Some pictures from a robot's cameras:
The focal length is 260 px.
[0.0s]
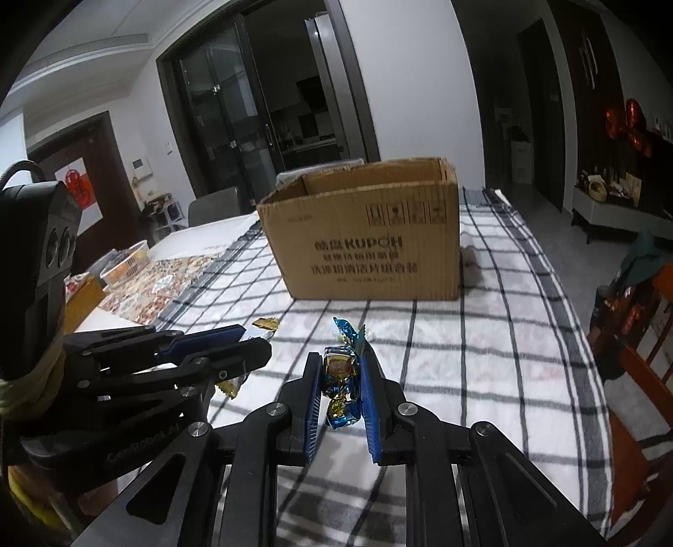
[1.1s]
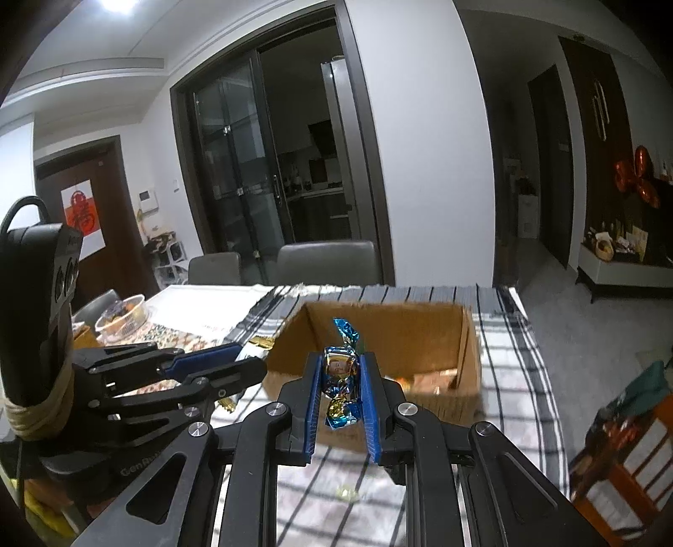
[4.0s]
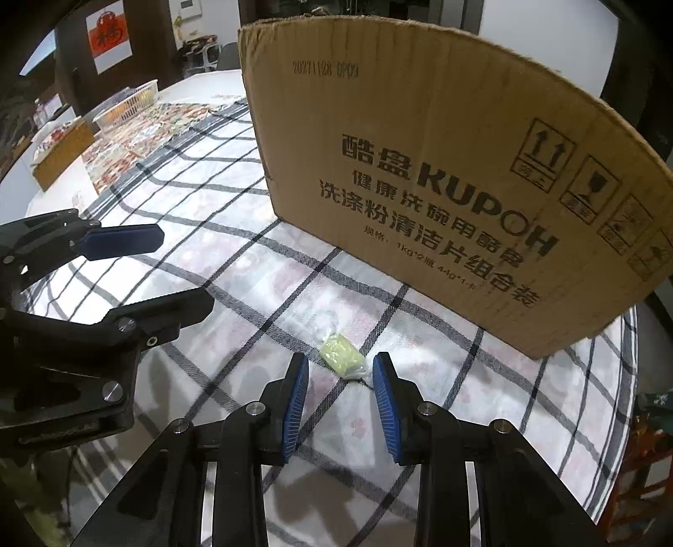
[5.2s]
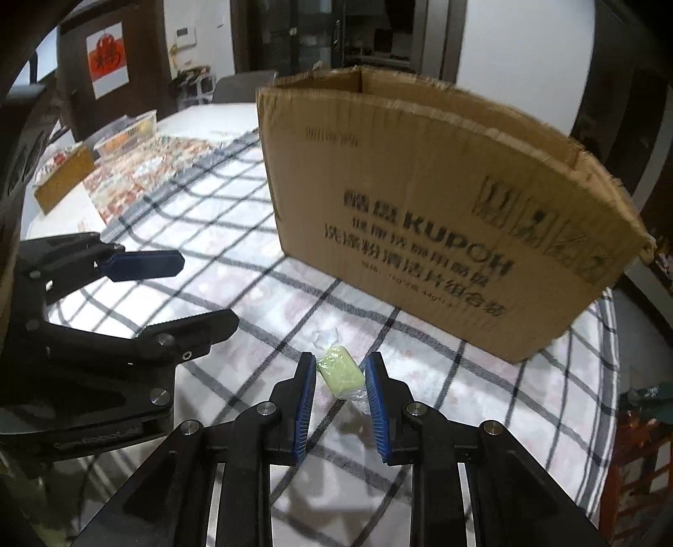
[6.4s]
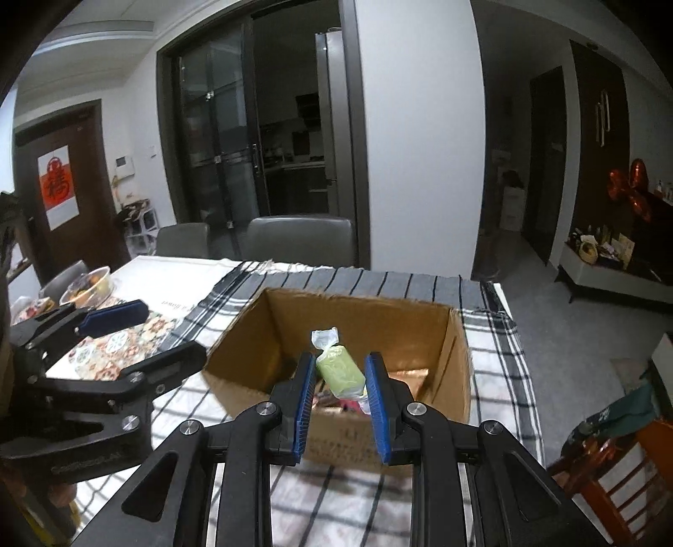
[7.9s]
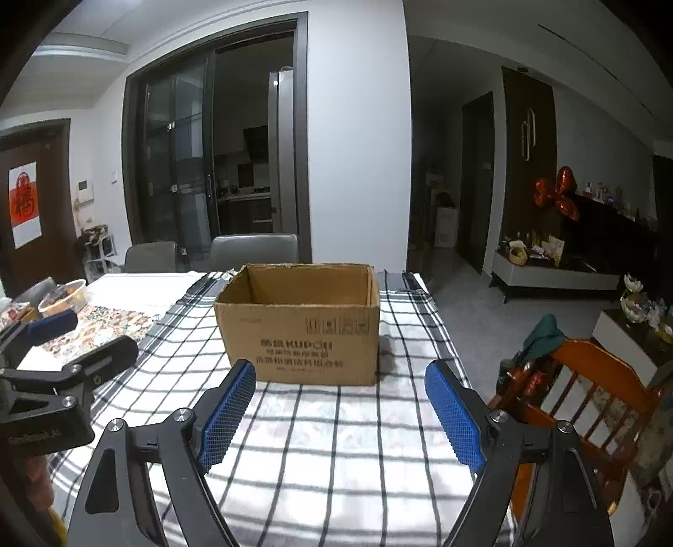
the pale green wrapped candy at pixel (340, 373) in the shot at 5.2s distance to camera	0.16 meters
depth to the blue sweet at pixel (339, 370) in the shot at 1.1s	0.12 meters
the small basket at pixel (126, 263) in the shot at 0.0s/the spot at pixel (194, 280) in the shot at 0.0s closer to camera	the spot at pixel (194, 280) in the shot at 0.0s
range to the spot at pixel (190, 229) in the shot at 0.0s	1.04 meters
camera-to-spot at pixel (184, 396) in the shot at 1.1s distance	0.10 meters
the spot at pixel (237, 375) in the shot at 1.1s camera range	0.13 meters
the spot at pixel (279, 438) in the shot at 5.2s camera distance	0.07 meters
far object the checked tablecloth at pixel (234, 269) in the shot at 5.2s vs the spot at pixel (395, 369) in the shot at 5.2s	the checked tablecloth at pixel (234, 269) in the shot at 5.2s
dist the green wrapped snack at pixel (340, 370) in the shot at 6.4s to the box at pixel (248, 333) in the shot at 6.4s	0.20 meters
